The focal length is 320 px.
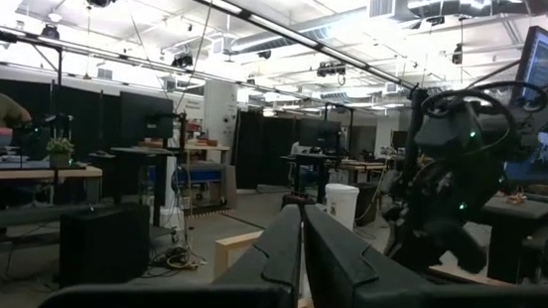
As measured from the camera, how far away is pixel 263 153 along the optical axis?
19.553 feet

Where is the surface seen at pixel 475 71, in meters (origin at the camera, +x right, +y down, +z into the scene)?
(3.114, -1.283, 4.988)

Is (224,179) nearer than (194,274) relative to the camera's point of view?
No

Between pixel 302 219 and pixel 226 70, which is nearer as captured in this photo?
pixel 302 219

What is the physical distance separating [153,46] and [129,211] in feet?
12.86

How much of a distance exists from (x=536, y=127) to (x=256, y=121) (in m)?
5.66

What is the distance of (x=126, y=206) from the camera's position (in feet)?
8.71

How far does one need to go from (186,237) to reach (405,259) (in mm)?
3515

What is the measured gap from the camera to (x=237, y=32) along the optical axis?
5.49m

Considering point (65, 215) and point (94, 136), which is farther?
point (94, 136)

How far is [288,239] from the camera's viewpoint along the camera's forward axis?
0.250 feet

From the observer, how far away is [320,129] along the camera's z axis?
16.667ft

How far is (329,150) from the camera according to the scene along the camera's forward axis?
500.8 cm

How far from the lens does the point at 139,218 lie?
2.64 metres

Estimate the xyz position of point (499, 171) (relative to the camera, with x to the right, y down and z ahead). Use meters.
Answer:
(0.289, 0.022, 0.408)

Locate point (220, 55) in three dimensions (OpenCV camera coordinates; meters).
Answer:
(-0.923, -1.707, 5.607)

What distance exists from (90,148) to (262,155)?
307.5cm

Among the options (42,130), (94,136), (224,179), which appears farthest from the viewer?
(224,179)

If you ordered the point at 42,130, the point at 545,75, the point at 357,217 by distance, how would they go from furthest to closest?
the point at 357,217
the point at 42,130
the point at 545,75

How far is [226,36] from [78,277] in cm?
447.8

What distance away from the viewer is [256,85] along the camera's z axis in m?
5.80

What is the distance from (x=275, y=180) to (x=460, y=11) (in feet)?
12.14

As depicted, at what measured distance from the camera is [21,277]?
240.6 cm
